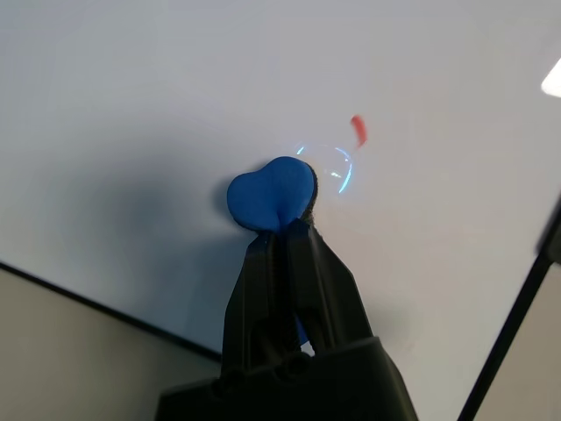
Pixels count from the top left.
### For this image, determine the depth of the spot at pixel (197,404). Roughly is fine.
7 cm

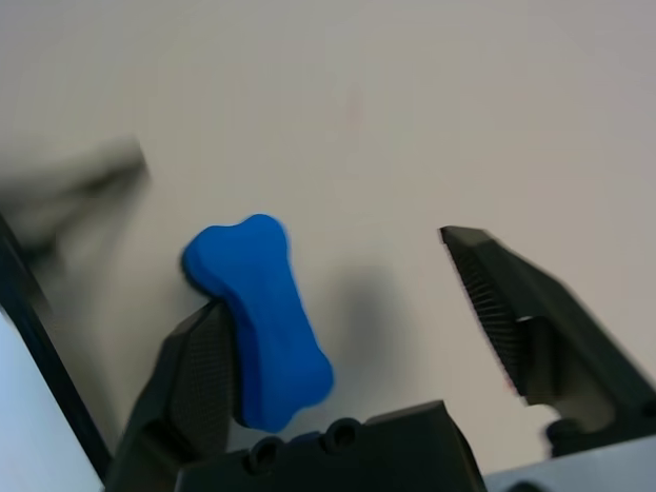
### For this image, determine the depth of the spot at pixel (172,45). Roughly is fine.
18 cm

